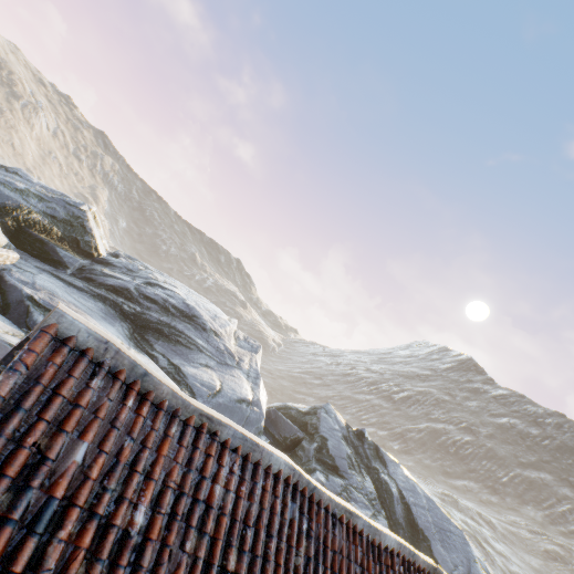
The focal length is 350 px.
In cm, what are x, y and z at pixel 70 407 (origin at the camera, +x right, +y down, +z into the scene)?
(-183, 102, 287)

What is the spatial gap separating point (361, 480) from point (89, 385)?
20207 millimetres

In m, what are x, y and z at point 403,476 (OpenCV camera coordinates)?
(6.80, 11.28, 21.51)

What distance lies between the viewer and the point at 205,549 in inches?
130

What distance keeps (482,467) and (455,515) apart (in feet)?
126

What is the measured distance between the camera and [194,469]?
3539 millimetres

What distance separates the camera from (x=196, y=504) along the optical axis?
3.40 metres

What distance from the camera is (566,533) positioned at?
6367 cm

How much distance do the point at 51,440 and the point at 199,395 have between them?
14015mm

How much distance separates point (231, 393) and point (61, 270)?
11.3m

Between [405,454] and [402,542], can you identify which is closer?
[402,542]

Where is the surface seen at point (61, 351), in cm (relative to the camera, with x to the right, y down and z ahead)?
(-197, 56, 296)

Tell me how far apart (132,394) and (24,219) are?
19644 mm

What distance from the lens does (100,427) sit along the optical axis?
3003mm

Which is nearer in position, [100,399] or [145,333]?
[100,399]

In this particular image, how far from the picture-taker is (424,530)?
18867 millimetres

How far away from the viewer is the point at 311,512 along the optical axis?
4669 millimetres

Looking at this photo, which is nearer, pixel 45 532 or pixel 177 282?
pixel 45 532

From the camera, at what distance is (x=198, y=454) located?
3648 mm

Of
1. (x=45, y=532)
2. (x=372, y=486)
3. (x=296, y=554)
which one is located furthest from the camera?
(x=372, y=486)

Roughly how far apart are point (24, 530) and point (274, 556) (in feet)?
8.75

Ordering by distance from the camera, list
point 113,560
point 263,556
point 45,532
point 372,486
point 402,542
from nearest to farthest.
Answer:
1. point 45,532
2. point 113,560
3. point 263,556
4. point 402,542
5. point 372,486

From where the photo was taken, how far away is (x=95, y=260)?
71.9 ft
